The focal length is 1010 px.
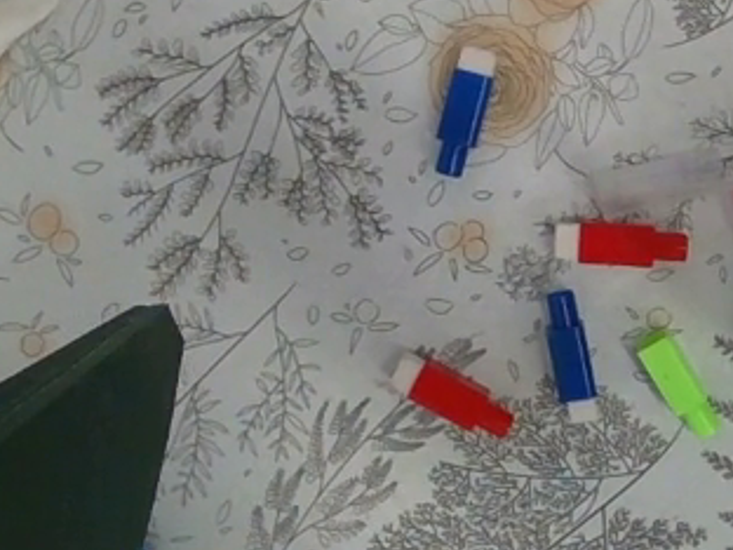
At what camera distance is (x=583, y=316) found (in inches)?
12.64

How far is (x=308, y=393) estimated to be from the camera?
34.3cm

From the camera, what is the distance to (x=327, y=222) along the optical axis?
1.095 ft

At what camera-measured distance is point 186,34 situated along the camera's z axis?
334 mm

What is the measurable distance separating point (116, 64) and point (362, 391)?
135 millimetres

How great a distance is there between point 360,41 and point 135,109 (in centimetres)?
7.9

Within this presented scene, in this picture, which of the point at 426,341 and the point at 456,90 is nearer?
the point at 456,90

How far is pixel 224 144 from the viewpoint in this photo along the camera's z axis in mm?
337

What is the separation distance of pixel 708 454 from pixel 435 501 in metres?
0.090

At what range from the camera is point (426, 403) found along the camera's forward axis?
324 mm

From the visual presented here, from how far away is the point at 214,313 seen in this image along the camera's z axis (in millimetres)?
346

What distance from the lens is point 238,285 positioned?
343 mm

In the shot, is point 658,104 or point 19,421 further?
point 658,104

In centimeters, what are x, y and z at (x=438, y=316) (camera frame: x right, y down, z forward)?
(2.4, 1.3, 33.1)

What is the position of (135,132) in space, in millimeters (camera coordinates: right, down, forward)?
(-75, -48, 343)

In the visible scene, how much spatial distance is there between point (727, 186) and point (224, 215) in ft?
0.535

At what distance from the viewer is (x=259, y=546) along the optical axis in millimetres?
355

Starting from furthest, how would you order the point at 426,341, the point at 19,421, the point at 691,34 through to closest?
the point at 426,341, the point at 691,34, the point at 19,421

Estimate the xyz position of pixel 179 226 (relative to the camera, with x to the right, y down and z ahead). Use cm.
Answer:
(-6.1, -1.7, 34.4)

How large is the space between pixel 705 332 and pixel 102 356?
23.5 centimetres

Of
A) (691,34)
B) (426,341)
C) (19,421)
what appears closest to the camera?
(19,421)

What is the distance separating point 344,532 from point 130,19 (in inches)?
7.25
